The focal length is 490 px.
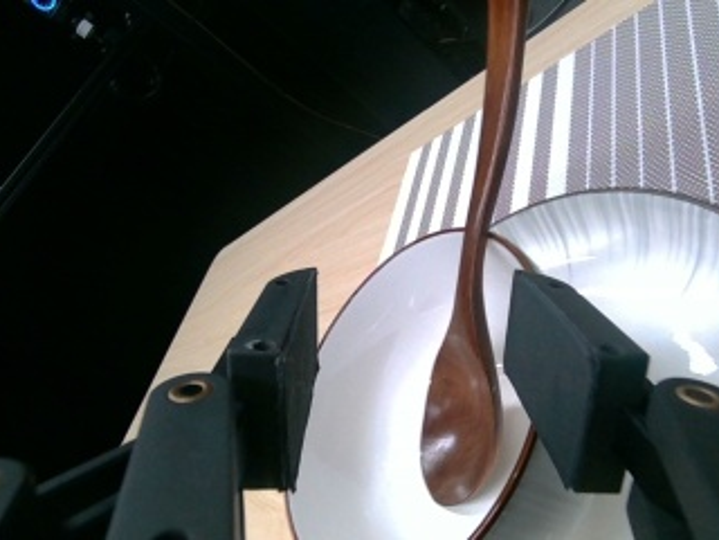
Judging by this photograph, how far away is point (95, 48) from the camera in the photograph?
4.310ft

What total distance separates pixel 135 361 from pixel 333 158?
2.929 ft

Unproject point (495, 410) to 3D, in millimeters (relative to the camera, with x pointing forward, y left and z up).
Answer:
(160, -45, -46)

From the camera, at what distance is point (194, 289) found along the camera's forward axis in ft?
4.59

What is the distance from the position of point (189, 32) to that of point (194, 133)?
279mm

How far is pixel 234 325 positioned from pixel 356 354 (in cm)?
37.0

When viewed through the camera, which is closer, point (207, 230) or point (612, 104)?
point (612, 104)

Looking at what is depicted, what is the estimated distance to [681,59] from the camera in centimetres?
23.2

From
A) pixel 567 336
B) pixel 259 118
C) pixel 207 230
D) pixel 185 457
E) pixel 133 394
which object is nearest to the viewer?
pixel 185 457

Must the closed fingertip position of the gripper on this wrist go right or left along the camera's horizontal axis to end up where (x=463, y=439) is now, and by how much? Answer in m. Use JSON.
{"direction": "right", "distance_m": 0.025}

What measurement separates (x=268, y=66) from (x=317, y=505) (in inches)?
58.97

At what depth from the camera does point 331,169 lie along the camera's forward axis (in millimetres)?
1708

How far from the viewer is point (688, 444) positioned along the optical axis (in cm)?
5.6

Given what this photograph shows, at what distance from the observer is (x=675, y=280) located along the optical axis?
0.17 m

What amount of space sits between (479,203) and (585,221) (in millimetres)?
71

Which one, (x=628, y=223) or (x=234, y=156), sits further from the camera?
(x=234, y=156)

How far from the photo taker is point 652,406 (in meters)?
0.07

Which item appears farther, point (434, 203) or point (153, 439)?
point (434, 203)

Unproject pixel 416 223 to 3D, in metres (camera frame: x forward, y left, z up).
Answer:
(0.349, -0.041, 0.033)

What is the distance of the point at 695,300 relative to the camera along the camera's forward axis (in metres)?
0.16

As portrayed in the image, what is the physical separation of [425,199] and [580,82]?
124 mm

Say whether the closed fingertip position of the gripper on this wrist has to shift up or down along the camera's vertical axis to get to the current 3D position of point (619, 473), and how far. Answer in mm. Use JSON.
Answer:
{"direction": "down", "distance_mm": 25}

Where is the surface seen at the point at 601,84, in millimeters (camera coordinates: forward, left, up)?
(270, -135, 104)

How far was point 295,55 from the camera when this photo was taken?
1.45m

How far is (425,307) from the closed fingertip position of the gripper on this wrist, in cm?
8.6

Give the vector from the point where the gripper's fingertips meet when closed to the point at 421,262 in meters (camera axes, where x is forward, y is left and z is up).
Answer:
(0.074, -0.013, 0.009)

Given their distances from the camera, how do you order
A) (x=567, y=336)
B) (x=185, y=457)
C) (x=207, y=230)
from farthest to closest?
(x=207, y=230) > (x=567, y=336) > (x=185, y=457)
